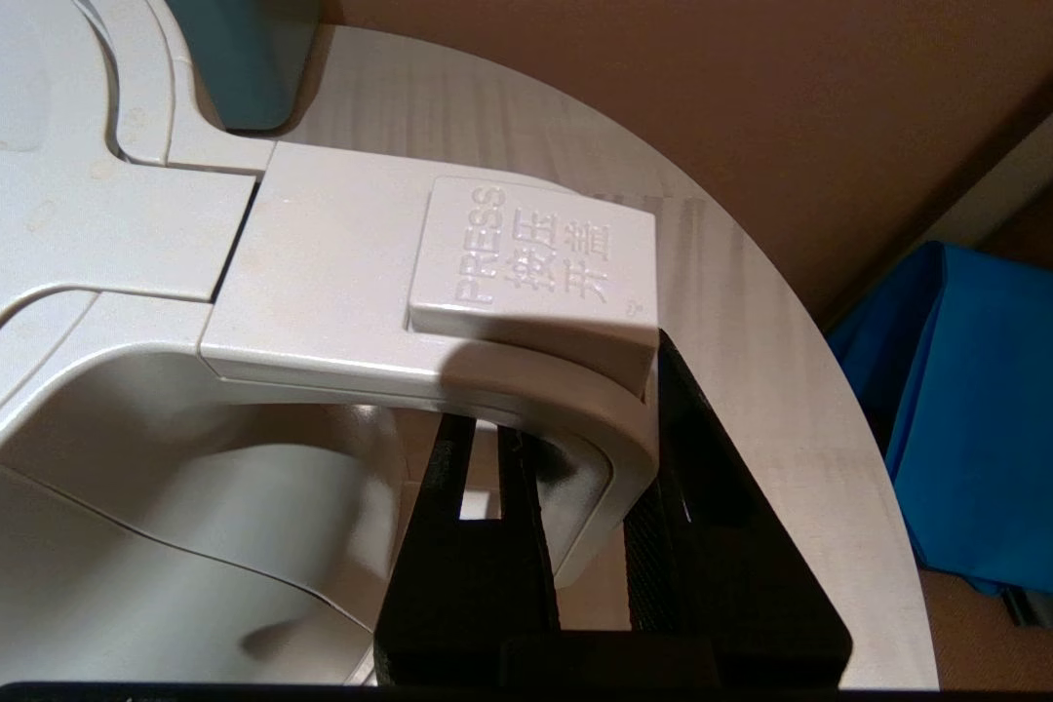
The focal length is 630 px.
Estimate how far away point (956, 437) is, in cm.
43.5
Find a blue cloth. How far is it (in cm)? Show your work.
Position in the image: (988, 347)
Edge pixels: (988, 256), (988, 587)
Size in the image = 587 − 256 = 331 px
Actual size ≈ 23.8 cm
Depth = focal length × actual size ÷ size in the image = 630 × 23.8 ÷ 331 = 45.3 cm
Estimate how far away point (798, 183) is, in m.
0.481
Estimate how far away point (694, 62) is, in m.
0.389
